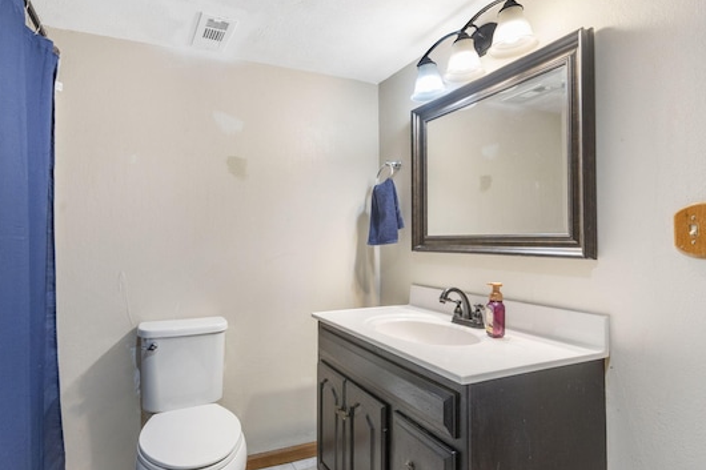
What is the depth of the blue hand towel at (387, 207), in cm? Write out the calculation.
Edge pixels: (389, 177), (384, 245)
Actual size ≈ 36.2 cm
Apparent size = √((389 − 384)² + (245 − 177)²) = 68 px
Focal length ≈ 390 px
Depth = focal length × actual size ÷ apparent size = 390 × 36.2 ÷ 68 = 207.6 cm
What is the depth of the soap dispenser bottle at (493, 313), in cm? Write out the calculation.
Edge pixels: (495, 282), (494, 338)
Actual size ≈ 19.6 cm
Apparent size = √((495 − 494)² + (338 − 282)²) = 56 px
Depth = focal length × actual size ÷ apparent size = 390 × 19.6 ÷ 56 = 136.5 cm
